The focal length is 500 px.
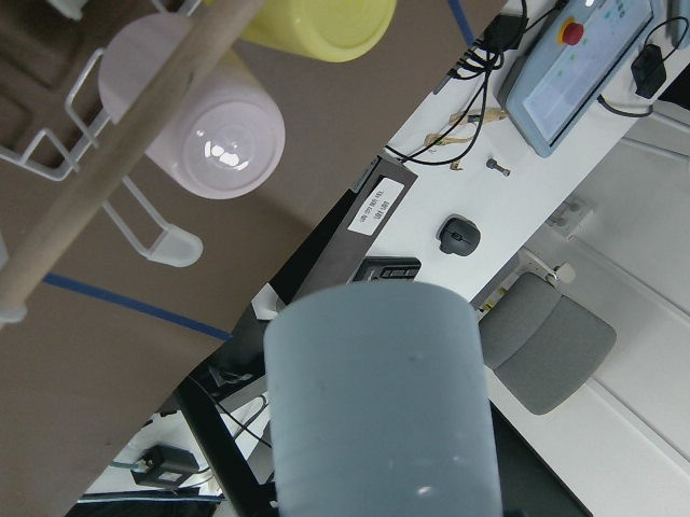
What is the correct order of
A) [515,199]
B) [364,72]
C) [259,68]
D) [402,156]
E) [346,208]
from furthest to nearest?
[515,199]
[402,156]
[346,208]
[364,72]
[259,68]

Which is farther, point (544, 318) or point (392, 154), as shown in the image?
point (544, 318)

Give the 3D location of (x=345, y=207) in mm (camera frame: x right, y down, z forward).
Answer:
(-1, -60, 602)

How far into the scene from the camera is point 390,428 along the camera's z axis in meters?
0.124

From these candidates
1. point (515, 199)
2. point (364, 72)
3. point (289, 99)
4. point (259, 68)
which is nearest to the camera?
point (259, 68)

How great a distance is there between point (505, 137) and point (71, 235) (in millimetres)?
751

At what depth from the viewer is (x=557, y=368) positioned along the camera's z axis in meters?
1.909

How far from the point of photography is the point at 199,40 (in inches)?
6.85

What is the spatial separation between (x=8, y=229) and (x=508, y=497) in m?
0.451

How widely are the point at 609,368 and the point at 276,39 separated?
2211 mm

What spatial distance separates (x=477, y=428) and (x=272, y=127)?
15.9 cm

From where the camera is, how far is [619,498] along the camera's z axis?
6.261 ft

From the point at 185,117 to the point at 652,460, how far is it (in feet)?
7.344

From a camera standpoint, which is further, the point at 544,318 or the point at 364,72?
the point at 544,318

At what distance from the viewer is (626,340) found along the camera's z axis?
6.703 feet

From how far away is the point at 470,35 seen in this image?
0.490 m

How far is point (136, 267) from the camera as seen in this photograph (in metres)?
0.429

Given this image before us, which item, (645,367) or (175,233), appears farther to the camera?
(645,367)

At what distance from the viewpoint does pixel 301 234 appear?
52.2 centimetres

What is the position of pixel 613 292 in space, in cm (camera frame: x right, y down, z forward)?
(113.7, 15.2, 211.7)

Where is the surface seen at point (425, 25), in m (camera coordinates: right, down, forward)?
(0.071, -0.209, 0.450)

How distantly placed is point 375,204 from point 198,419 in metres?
0.348

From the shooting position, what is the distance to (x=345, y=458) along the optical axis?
0.408 feet
